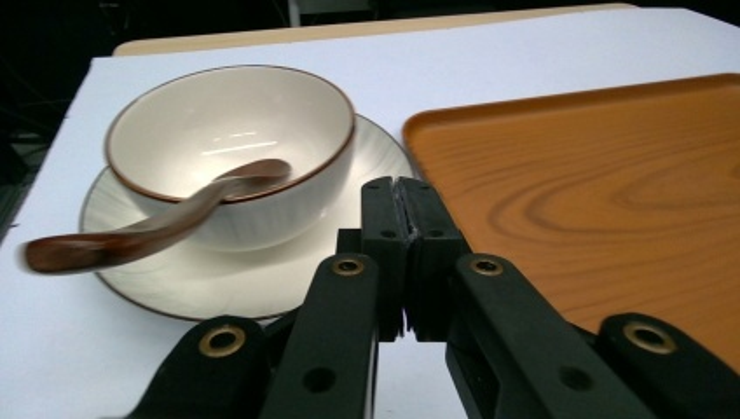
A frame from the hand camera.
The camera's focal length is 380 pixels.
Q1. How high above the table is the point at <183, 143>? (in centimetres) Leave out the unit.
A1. 4.4

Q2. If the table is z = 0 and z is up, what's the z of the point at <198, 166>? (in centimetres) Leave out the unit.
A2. 3.2

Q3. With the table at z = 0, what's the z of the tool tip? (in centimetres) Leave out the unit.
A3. 9.0

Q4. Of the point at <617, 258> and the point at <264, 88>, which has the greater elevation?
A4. point at <264, 88>

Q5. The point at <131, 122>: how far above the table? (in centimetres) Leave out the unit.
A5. 6.5

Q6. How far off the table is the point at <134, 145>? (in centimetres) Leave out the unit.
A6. 5.8

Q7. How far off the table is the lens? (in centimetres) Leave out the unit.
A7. 17.0

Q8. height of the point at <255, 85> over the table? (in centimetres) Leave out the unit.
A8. 6.4

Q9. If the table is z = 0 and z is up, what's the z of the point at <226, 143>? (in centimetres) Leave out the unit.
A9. 3.7

